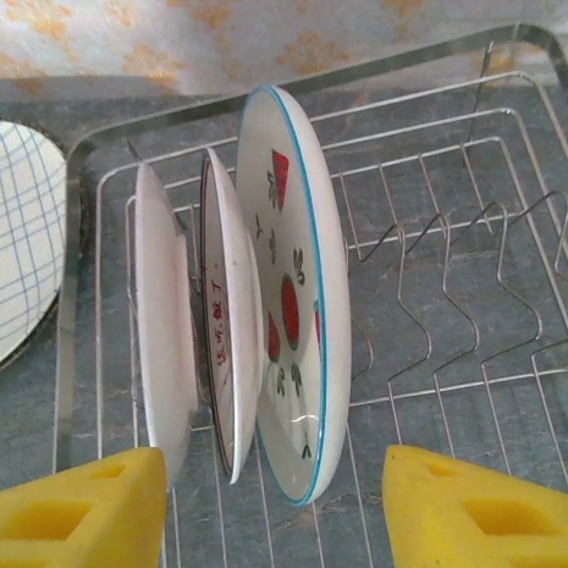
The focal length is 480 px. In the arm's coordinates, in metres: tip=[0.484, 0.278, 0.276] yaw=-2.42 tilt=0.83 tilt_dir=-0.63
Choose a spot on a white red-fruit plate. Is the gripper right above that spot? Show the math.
White red-fruit plate: at (298, 305)
Going straight down, the gripper lands at: (328, 466)
Error right in the picture ≈ -0.017 m
Error up in the picture ≈ 0.075 m
Picture right, in the arm's axes = (cos(yaw), sin(yaw)) = (cos(-2.42), sin(-2.42)) = (-0.751, -0.661)
Picture up, in the arm's axes = (-sin(yaw), cos(yaw)) = (0.661, -0.751)
Move = error right × picture right + error up × picture up = -0.017 × (-0.751, -0.661) + 0.075 × (0.661, -0.751) = (0.062, -0.045) m
Target = tip + move = (0.484, 0.278) + (0.062, -0.045) = (0.546, 0.233) m
Distance to move = √(0.062² + (-0.045)²) = 0.077 m
Lined up (within 0.02 m)? 0.077 ≥ 0.02, so no
